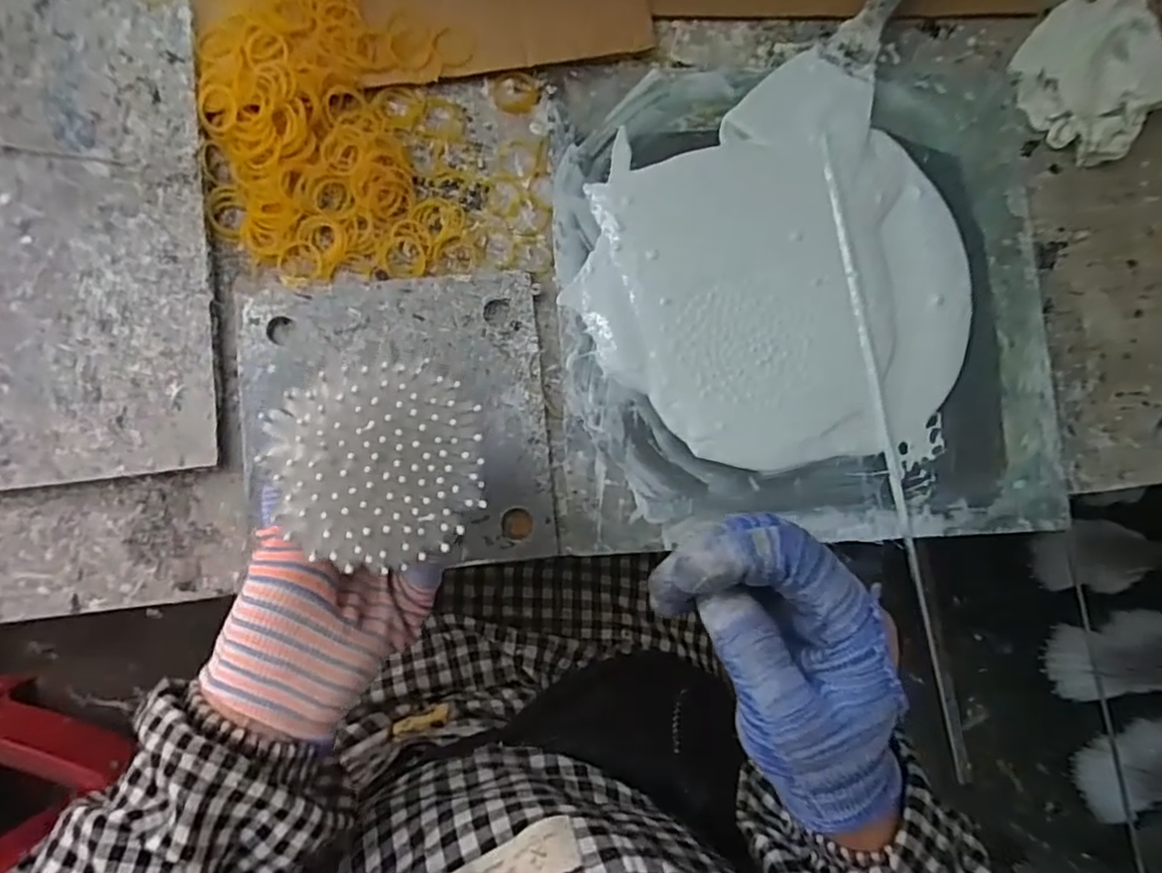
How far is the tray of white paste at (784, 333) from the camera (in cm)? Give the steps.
Endpoints: (557, 298), (1041, 298)
Real span: about 33.9 cm
Apparent span = 1041 - 557 = 484 px
Focal length: about 650 px
Distance from the camera = focal length * real span / apparent span = 650 * 33.9 / 484 = 45.5 cm
